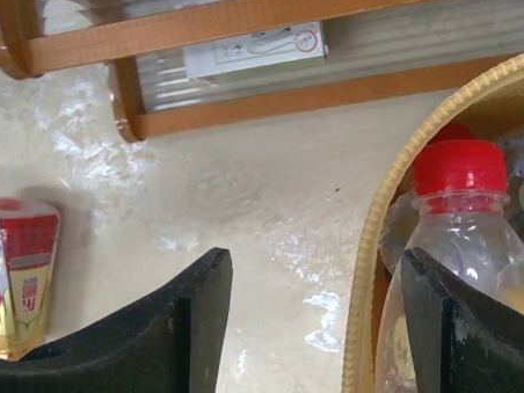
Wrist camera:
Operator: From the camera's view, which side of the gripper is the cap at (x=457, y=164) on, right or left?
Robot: right
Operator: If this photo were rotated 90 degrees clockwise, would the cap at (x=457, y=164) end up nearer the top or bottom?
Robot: bottom
